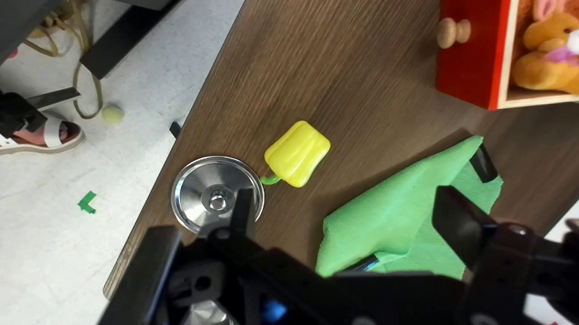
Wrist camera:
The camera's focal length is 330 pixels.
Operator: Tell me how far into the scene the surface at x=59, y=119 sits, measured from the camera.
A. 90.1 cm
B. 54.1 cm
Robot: A. 90.1 cm
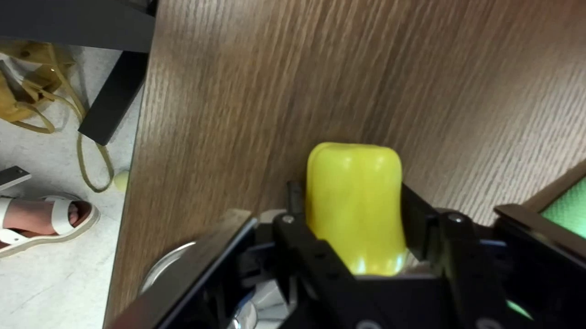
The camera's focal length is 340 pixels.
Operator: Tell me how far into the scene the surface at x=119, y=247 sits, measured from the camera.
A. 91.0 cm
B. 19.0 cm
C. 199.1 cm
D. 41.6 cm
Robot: B. 19.0 cm
